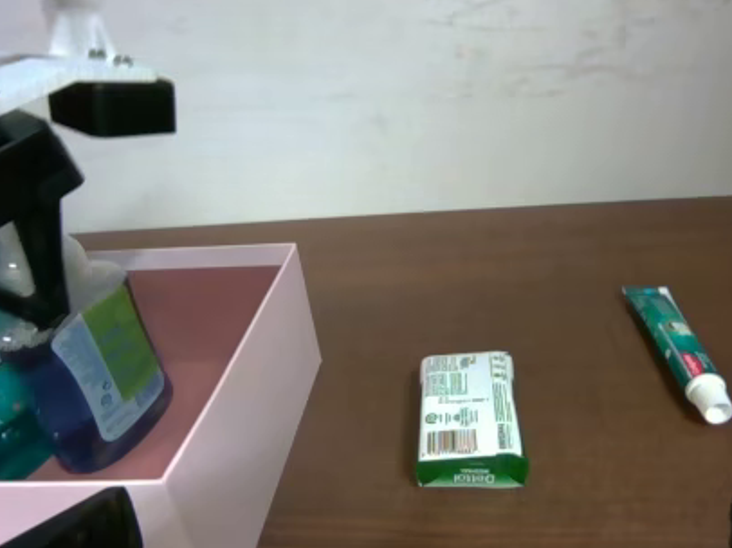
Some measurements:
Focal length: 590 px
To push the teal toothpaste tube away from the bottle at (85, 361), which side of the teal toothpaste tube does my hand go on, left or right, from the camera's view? left
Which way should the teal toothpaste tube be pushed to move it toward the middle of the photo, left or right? left
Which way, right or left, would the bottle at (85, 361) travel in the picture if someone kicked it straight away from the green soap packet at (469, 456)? left
